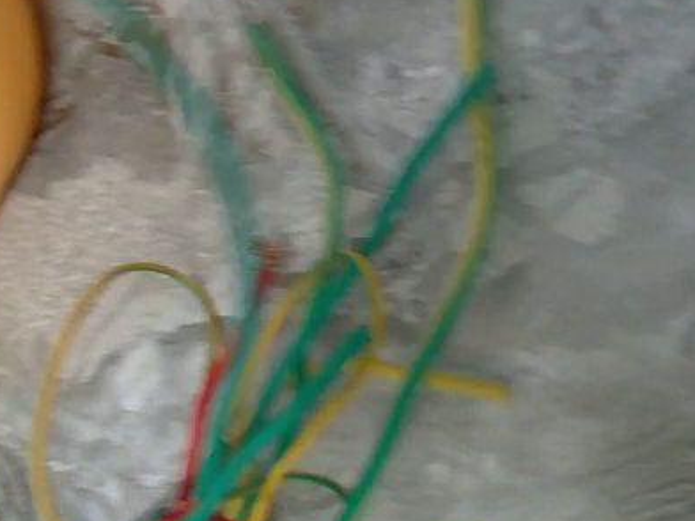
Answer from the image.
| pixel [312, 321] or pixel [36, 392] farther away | pixel [36, 392] |
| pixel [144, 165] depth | 17.9 centimetres |
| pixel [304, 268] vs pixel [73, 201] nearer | pixel [304, 268] |
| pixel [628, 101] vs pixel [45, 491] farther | pixel [45, 491] |
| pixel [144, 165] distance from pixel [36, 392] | 9.0 centimetres |
